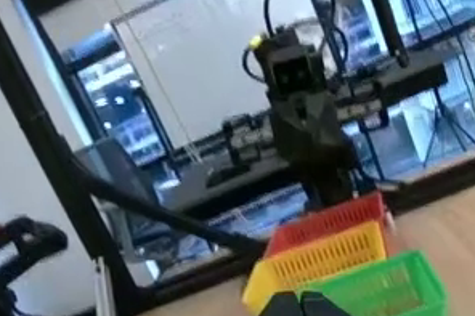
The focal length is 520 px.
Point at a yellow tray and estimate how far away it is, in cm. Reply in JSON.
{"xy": [326, 257], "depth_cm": 60.6}
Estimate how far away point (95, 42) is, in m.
3.53
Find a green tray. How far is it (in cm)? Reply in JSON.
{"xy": [390, 291], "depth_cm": 48.7}
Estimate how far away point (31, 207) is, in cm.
354.6
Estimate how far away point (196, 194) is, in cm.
122.7
